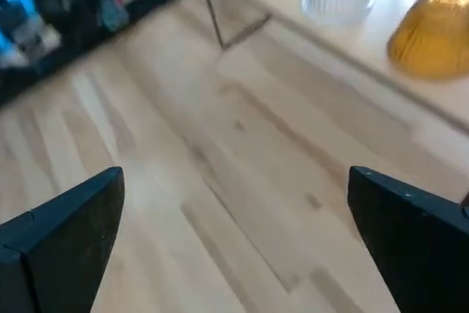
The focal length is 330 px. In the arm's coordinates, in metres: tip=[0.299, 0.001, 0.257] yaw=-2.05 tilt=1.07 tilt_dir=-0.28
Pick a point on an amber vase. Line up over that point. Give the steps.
Amber vase: pixel (439, 43)
Spot straight below the gripper: below the image
Offset right in the image ≈ 0.128 m
Offset up in the image ≈ 0.146 m
Image right, in the arm's axes = (cos(yaw), sin(yaw)) = (cos(-2.05), sin(-2.05)) = (-0.461, -0.887)
Image up, in the arm's axes = (-sin(yaw), cos(yaw)) = (0.887, -0.461)
Move = offset right · image right + offset up · image up = 0.128 · (-0.461, -0.887) + 0.146 · (0.887, -0.461) = (0.070, -0.181) m
New position = tip + move = (0.299, 0.001) + (0.070, -0.181) = (0.369, -0.180) m
Distance to move = √(0.070² + (-0.181)²) = 0.194 m
Lined up to begin with (within 0.02 m)? 0.194 ≥ 0.02, so no
